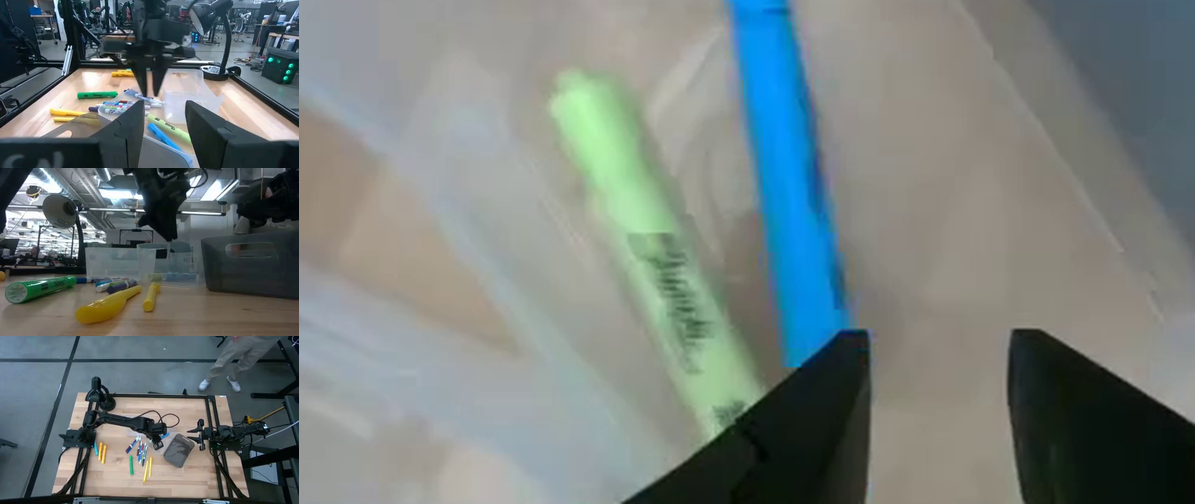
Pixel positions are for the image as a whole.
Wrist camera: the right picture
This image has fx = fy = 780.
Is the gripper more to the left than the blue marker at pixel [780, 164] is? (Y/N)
N
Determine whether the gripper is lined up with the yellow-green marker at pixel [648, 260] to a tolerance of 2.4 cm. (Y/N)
N
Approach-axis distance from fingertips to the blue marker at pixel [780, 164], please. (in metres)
0.091 m
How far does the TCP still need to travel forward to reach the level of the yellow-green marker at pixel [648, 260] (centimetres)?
7.4 cm
